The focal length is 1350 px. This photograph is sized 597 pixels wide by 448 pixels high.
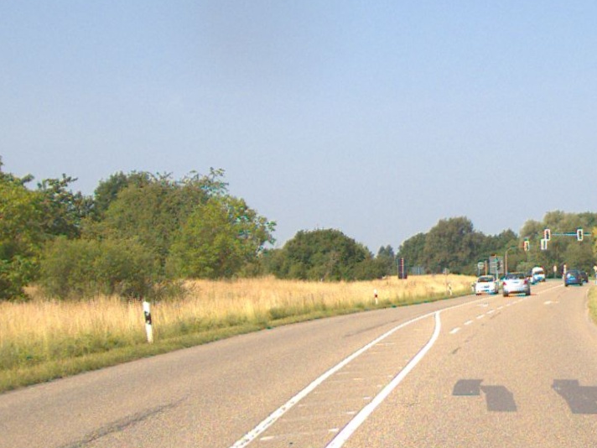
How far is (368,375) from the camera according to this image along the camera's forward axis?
811 inches

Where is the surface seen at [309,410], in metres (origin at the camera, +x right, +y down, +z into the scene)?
(0.13, 2.00, 15.27)

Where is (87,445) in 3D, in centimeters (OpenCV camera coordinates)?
(-186, 189, 1241)

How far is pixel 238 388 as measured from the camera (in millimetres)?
18416

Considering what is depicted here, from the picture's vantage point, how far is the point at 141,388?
62.2 feet

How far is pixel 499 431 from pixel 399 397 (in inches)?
145

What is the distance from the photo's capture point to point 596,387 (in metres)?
18.2

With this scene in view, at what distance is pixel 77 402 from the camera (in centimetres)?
1701

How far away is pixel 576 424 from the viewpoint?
45.1ft

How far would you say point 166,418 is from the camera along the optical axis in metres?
14.7

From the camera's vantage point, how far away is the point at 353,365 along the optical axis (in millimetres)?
22847

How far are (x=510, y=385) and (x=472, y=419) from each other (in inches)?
170

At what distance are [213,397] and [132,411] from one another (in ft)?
6.45

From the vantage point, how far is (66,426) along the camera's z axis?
46.0ft

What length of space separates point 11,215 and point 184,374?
120 ft

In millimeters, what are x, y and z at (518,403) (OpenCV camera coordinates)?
(2610, 2034, 15904)
